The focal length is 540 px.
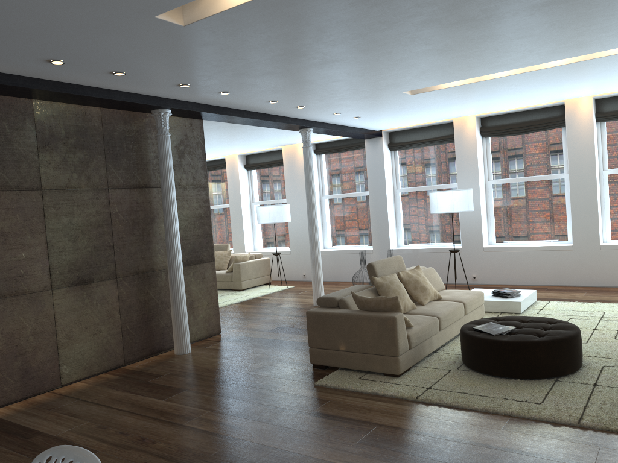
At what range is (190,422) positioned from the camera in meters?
4.24

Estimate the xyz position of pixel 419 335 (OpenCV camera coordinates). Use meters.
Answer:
(1.07, 1.01, 5.19)

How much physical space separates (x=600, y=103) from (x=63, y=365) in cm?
852

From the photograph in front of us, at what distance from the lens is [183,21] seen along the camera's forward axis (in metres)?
3.85

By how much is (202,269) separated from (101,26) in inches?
151

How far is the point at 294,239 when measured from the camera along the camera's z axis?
39.1ft

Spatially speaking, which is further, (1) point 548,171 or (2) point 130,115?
(1) point 548,171

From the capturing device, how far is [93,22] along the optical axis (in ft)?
12.0

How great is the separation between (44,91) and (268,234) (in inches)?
316

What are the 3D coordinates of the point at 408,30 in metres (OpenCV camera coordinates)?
(0.81, -1.64, 4.35)

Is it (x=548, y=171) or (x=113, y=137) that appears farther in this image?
(x=548, y=171)

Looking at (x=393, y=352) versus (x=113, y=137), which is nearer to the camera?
(x=393, y=352)

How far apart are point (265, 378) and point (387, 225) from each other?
5952 mm

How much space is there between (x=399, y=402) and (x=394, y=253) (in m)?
6.37

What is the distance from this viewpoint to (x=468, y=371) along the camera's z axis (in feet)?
16.0

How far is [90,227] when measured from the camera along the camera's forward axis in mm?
5745

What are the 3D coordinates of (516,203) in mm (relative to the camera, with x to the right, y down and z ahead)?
(3670, -497, 9474)

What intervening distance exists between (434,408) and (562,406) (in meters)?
0.92

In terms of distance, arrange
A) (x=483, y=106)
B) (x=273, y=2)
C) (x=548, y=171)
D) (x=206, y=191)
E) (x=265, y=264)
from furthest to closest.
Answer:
(x=265, y=264), (x=548, y=171), (x=483, y=106), (x=206, y=191), (x=273, y=2)

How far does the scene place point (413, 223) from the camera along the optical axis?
10628mm

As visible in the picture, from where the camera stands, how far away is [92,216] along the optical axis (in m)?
5.77

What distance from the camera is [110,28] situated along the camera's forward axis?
3780 mm

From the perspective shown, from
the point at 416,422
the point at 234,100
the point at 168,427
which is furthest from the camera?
the point at 234,100
